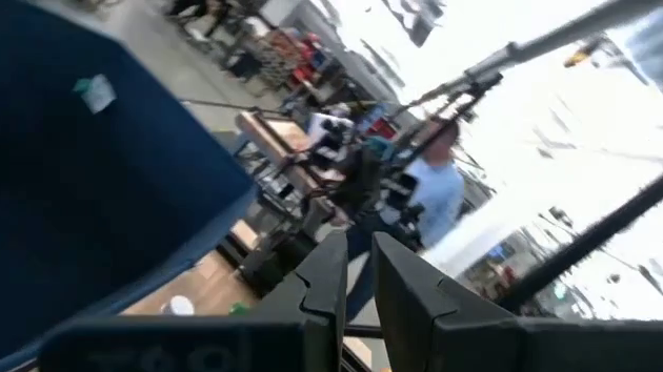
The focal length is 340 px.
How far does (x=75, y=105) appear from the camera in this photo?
393 mm

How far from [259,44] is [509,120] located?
389.0 centimetres

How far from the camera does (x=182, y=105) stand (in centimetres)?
39.6

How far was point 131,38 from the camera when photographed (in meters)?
3.786

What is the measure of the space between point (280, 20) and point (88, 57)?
17.922 feet

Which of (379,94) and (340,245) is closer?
(340,245)

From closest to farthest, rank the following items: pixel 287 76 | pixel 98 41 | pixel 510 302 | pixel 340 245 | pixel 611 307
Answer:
pixel 340 245 < pixel 98 41 < pixel 510 302 < pixel 611 307 < pixel 287 76

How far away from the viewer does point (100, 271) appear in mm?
416

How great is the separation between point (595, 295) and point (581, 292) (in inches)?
4.77

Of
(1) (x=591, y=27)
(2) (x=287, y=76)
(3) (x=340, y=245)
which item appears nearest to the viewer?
(3) (x=340, y=245)

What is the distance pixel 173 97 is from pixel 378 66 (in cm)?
489.2

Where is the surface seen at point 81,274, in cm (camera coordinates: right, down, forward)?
(-30.7, 10.9, 41.3)

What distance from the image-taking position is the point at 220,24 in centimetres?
545.4

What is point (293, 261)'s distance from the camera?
713 millimetres

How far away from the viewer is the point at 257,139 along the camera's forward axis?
70.64 inches

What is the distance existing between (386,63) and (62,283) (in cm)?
499.5

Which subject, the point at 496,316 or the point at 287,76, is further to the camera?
the point at 287,76

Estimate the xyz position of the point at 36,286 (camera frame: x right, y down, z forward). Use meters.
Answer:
(-0.333, 0.113, 0.379)

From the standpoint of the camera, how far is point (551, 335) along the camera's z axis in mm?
34

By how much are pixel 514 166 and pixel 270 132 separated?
12.530ft

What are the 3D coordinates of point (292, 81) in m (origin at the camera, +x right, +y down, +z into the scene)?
(-0.634, -1.680, 5.501)

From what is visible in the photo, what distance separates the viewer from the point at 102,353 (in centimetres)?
3.5

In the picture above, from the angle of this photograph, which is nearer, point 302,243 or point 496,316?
point 496,316
